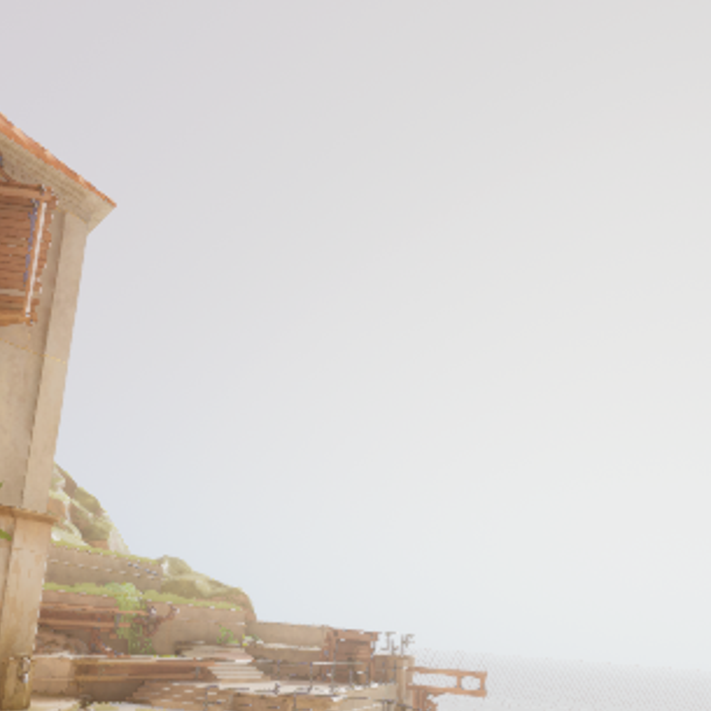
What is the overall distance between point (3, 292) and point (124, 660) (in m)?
10.8

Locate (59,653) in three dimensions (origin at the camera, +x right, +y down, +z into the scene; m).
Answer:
(-8.72, 8.82, 20.43)

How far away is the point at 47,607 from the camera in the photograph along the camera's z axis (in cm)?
2200

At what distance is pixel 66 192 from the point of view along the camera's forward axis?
65.1ft

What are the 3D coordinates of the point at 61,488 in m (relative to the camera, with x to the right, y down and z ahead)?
(-15.37, 7.19, 37.98)

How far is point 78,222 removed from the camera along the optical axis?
66.0 feet

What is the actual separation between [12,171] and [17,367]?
4.63 metres

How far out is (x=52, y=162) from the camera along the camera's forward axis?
19.6 m

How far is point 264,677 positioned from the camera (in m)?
25.3

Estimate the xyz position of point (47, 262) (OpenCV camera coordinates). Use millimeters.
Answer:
(-7702, -2096, 19254)

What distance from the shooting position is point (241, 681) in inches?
948

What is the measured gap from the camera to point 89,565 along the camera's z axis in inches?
1001

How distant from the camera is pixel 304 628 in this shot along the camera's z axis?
34759mm

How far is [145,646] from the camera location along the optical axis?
2503cm
